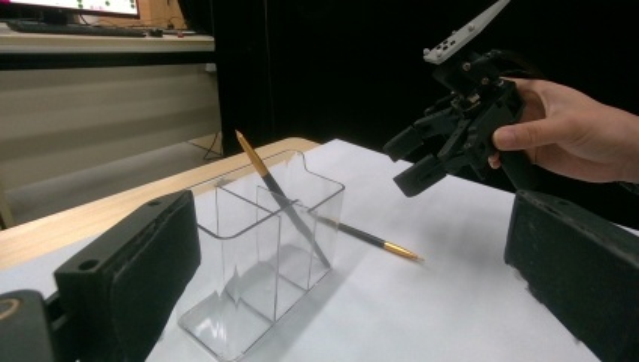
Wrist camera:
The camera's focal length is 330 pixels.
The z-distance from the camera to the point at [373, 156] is 22.4 in.
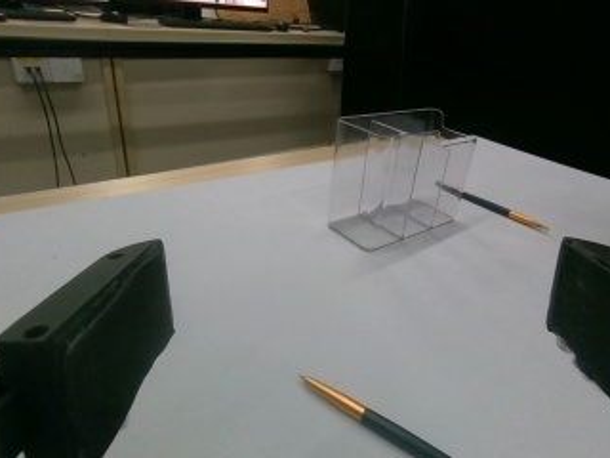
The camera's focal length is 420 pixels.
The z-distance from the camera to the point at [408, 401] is 8.7 in.
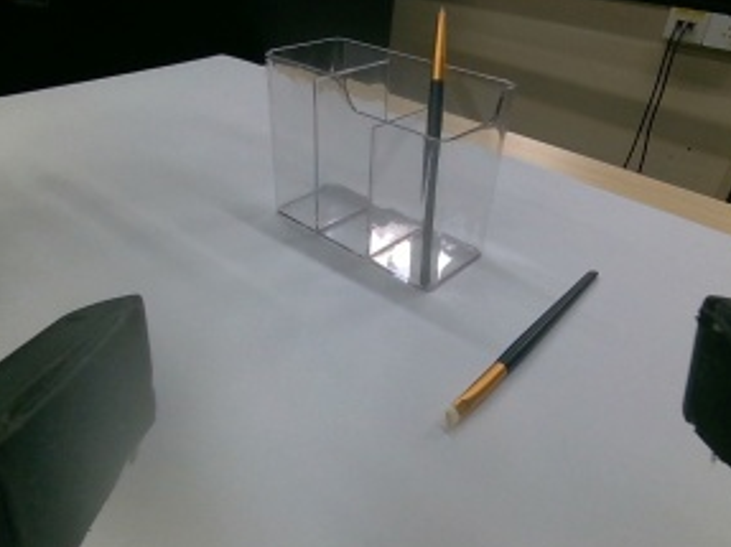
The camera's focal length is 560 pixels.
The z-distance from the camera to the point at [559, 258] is 13.0 in.
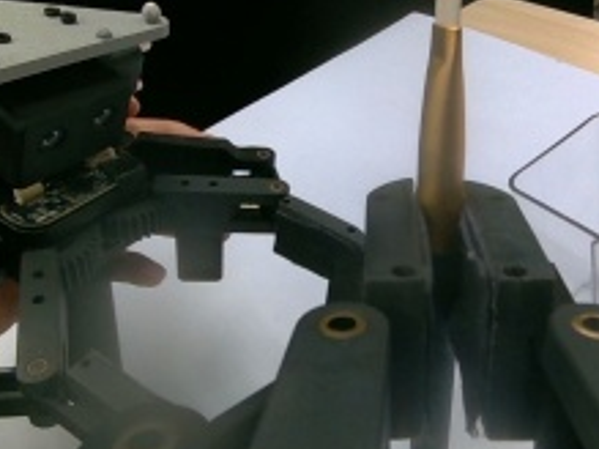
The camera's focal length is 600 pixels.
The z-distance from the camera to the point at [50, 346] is 6.6 in.
